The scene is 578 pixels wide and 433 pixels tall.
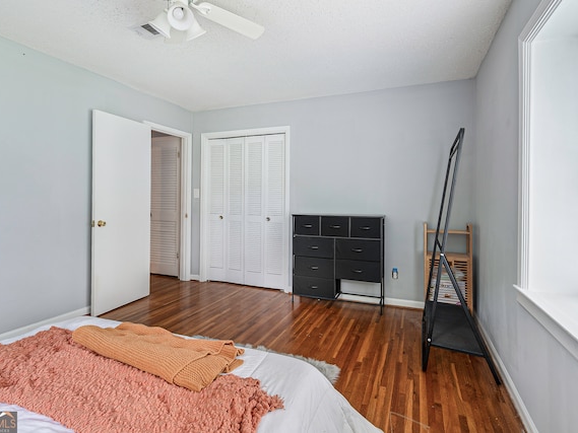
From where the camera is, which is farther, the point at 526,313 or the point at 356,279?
the point at 356,279

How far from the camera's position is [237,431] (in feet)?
2.75

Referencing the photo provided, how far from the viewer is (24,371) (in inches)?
42.2

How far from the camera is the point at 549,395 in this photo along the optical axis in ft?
4.66

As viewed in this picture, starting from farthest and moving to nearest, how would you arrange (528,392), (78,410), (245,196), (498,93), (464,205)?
(245,196) > (464,205) > (498,93) > (528,392) > (78,410)

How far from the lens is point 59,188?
2.85 metres

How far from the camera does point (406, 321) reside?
10.3 feet

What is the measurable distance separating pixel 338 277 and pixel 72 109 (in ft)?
10.8

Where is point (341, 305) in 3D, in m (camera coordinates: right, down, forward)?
(0.62, 1.05, 3.62)

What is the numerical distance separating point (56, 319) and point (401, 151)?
3991mm

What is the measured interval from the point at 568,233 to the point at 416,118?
2251mm

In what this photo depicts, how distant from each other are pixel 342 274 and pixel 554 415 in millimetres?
2180

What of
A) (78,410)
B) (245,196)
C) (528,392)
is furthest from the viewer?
(245,196)

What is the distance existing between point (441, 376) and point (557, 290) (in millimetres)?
937

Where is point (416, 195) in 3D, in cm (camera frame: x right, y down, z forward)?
(145, -24, 352)

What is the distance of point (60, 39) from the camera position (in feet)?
8.15

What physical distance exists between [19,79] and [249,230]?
286cm

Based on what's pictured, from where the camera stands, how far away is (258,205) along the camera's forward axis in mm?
4248

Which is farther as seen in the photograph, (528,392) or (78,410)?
(528,392)

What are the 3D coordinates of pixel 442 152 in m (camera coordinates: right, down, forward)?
(1.68, -0.70, 3.42)

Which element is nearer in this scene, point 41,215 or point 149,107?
point 41,215

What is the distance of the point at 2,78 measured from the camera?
2.43m

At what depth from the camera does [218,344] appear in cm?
134
